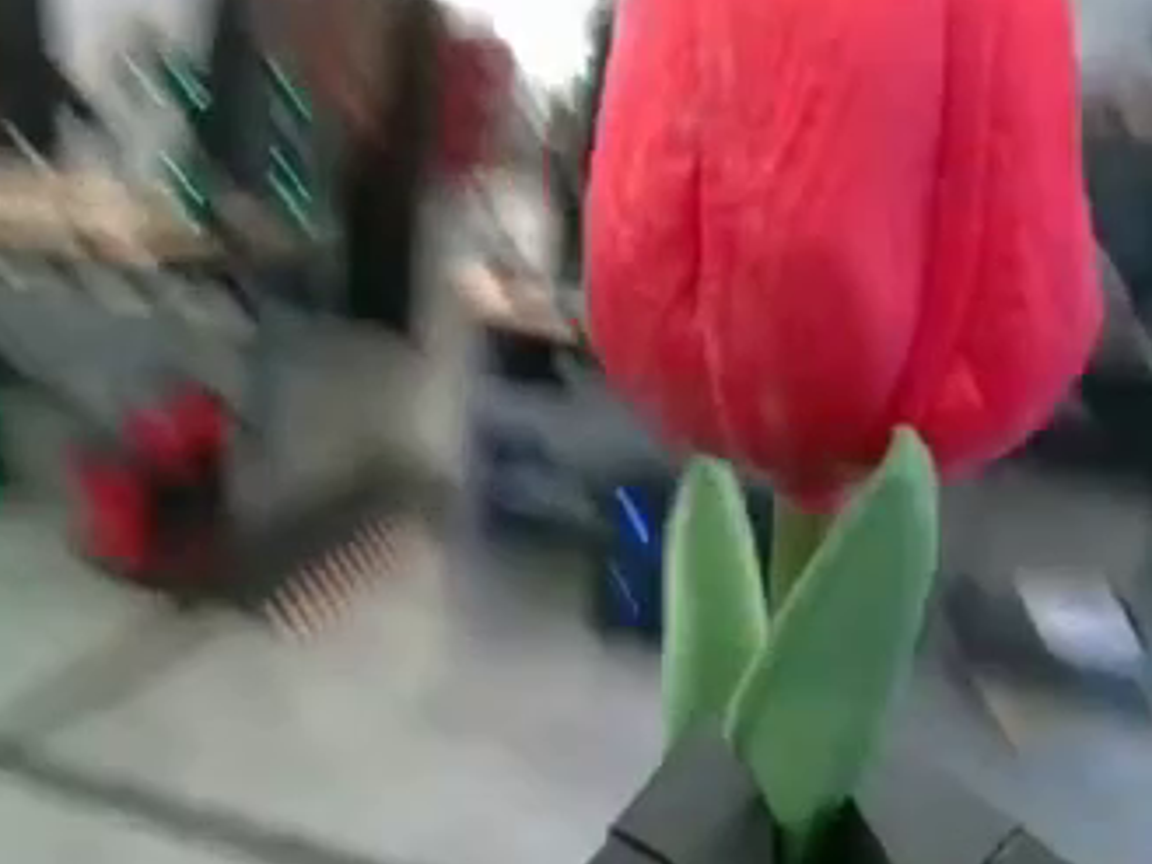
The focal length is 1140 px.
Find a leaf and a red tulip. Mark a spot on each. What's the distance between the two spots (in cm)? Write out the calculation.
Leaf: at (814, 701), depth ~ 8.9 cm
Red tulip: at (838, 243), depth ~ 9.4 cm
Gap in the image plane ~ 3.7 cm
Depth gap = 9.4 - 8.9 = 0.5 cm
Straight-line distance = sqrt(gap in the image plane**2 + depth gap**2) = sqrt(3.7**2 + 0.5**2) = 3.7 cm
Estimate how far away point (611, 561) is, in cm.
292.7
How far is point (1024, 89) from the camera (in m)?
0.098
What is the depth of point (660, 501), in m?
2.846
